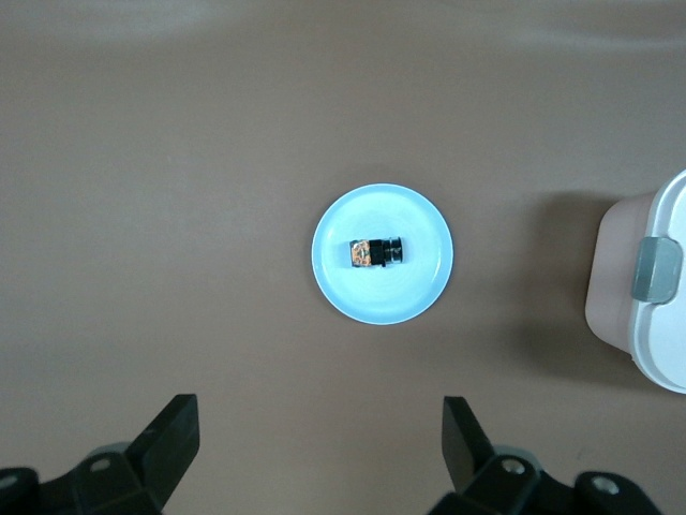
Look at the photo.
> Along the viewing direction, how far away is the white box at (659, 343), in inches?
16 inches
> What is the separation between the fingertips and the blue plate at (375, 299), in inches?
16 inches
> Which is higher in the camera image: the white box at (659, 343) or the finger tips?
the white box at (659, 343)
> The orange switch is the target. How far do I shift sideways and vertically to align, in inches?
right: 2 inches and up: 2 inches
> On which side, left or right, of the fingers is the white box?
right
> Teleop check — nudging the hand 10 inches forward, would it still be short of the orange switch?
yes
